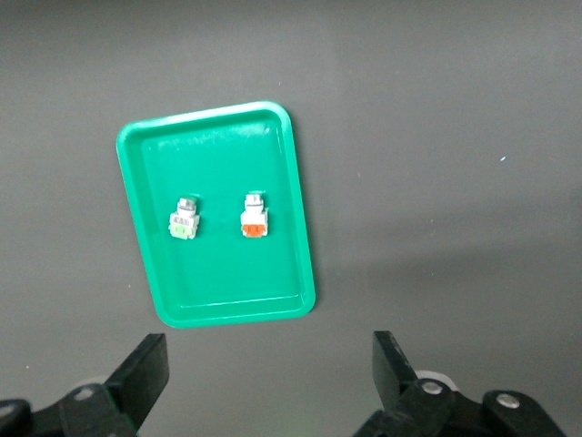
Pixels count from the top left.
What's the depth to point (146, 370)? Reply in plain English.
Looking through the camera, point (146, 370) is about 13.0 cm away.
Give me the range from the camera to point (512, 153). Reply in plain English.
The estimated depth of point (512, 153) from the camera is 50.3 cm.
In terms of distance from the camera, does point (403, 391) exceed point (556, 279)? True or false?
False
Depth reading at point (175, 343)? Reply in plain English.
The scene depth at point (175, 343) is 62.0 cm.
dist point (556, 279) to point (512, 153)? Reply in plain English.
Point (556, 279) and point (512, 153) are 21.1 cm apart.
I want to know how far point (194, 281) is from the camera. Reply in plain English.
Measured from the camera, point (194, 281) is 58.9 cm away.
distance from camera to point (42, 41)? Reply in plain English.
The z-distance from the camera to point (42, 41) is 52.1 cm.
